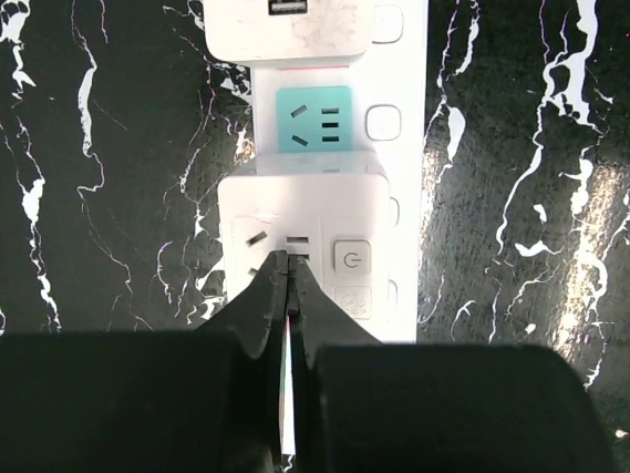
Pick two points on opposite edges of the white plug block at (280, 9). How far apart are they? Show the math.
Real size ~ 5.3 cm
Edges: (203, 14), (372, 4)
Size in the image = sqrt((372 - 203)**2 + (14 - 4)**2) = 169 px
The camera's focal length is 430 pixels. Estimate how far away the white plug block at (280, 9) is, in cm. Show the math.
Depth = focal length * real size / size in the image = 430 * 5.3 / 169 = 13.5 cm
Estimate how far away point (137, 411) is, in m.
0.030
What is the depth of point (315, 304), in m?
0.098
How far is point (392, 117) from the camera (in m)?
0.192
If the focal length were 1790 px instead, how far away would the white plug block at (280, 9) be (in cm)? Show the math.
Depth = focal length * real size / size in the image = 1790 * 5.3 / 169 = 56.1 cm
